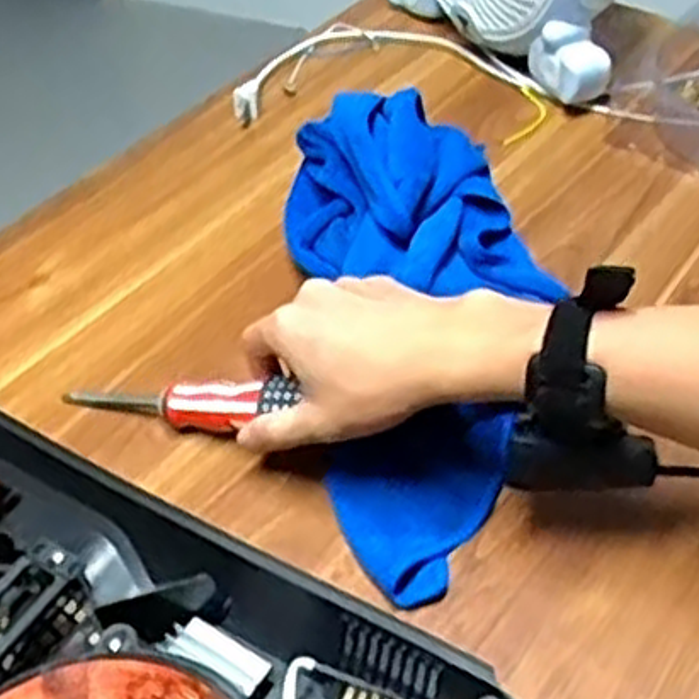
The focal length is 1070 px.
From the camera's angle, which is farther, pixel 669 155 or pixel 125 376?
pixel 669 155

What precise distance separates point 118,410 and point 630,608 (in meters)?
0.311

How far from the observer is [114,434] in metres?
0.644

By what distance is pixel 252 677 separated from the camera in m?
0.490

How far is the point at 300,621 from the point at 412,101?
1.199 ft

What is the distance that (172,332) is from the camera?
70.1cm

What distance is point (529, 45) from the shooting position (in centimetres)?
83.5

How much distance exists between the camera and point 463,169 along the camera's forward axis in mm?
707

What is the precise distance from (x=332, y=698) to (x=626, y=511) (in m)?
0.179

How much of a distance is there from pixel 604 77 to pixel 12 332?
0.472 metres

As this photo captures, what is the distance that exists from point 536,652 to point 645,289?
0.301 meters

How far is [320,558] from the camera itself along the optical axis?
1.879 ft

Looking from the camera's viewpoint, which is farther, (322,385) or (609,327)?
(322,385)

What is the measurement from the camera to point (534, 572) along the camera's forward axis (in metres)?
0.547

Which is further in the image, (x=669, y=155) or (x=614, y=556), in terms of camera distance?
(x=669, y=155)

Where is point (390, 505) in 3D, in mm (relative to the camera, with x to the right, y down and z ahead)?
(22, 81, 575)

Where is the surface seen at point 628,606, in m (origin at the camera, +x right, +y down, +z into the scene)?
(0.135, 0.122, 0.527)

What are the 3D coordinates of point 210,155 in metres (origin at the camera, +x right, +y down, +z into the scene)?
(-0.111, -0.154, 0.845)

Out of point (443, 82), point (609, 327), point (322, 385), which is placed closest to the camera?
point (609, 327)

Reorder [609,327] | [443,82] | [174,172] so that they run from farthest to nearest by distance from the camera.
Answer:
[443,82] > [174,172] > [609,327]

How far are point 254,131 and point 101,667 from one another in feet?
1.610

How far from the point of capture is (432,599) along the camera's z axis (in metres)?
0.543

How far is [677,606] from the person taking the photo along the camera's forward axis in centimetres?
52.6
